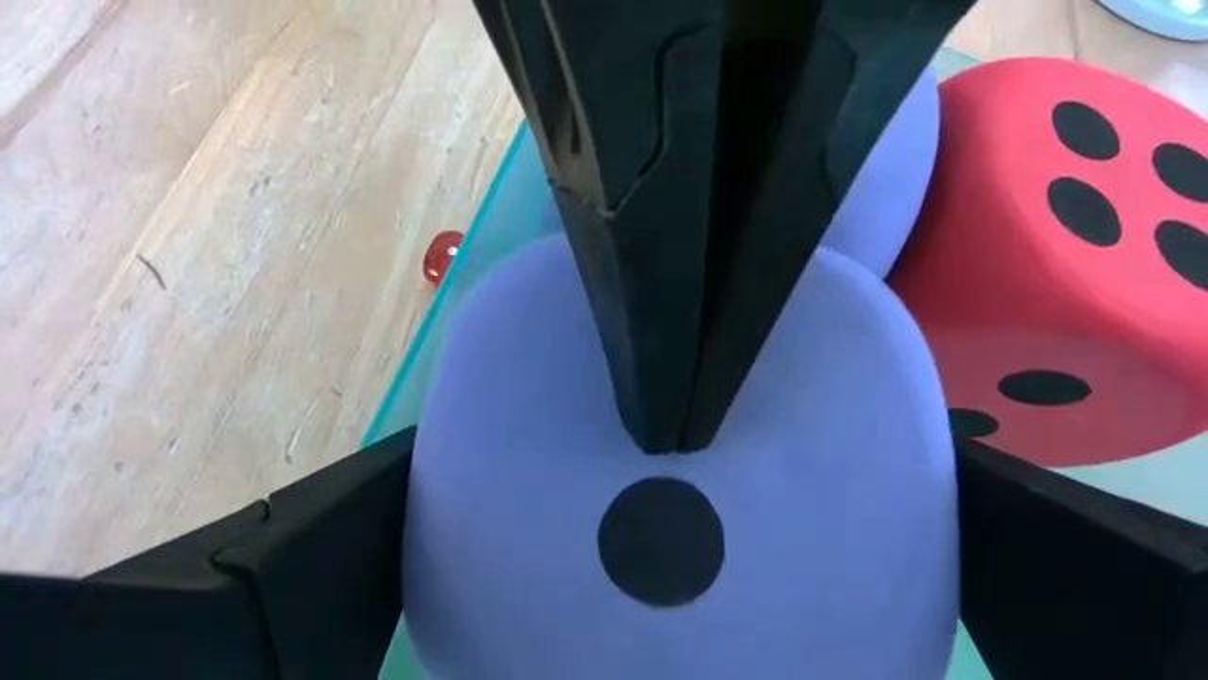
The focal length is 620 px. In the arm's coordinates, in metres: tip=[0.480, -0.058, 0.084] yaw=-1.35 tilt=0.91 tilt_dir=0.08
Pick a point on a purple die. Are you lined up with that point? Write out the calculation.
Purple die: pixel (829, 416)
Spot straight below the gripper: (666, 449)
Error right in the picture ≈ 0.015 m
Error up in the picture ≈ -0.004 m
Picture right, in the arm's axes = (cos(yaw), sin(yaw)) = (cos(-1.35), sin(-1.35)) = (0.219, -0.976)
Picture up, in the arm's axes = (-sin(yaw), cos(yaw)) = (0.976, 0.219)
Move = error right × picture right + error up × picture up = 0.015 × (0.219, -0.976) + (-0.004) × (0.976, 0.219) = (-0.001, -0.016) m
Target = tip + move = (0.480, -0.058) + (-0.001, -0.016) = (0.479, -0.074) m
Distance to move = √((-0.001)² + (-0.016)²) = 0.016 m
Lined up (within 0.02 m)? 0.016 < 0.02, so yes
